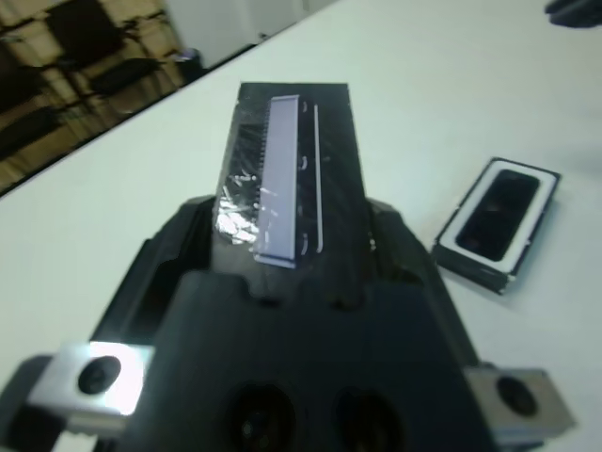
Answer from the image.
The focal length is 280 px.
Tell me: the point at column 492, row 117 or the point at column 489, row 322, which is nearer the camera? Answer: the point at column 489, row 322
Tell me if the point at column 86, row 278 is nearer to the camera than 120 mm. Write 1 for yes and 0 for no. Answer: 0
Is the point at column 188, row 371 more than 20 mm from where the picture was taken? Write 1 for yes and 0 for no. Answer: 1
